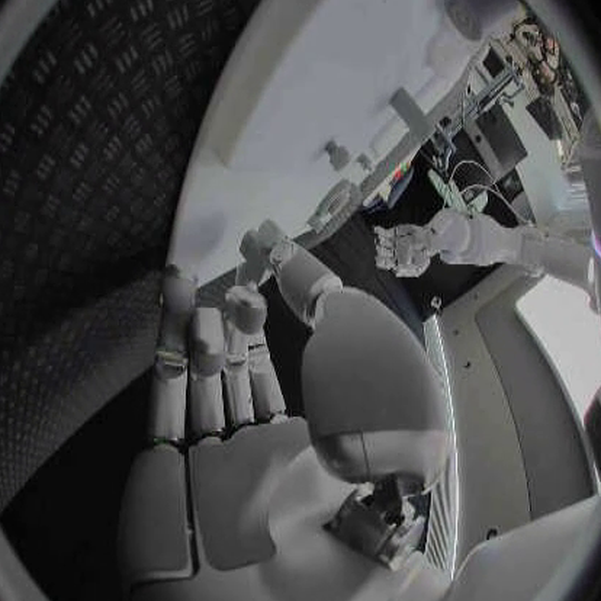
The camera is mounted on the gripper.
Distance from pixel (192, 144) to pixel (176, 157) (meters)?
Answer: 0.008 m
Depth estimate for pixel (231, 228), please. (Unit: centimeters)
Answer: 13.9 cm
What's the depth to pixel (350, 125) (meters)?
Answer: 0.110 m
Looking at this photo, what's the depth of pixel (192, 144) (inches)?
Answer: 2.5 in
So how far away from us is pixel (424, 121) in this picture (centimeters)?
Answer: 10.3 cm
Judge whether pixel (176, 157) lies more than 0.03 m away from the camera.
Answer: yes
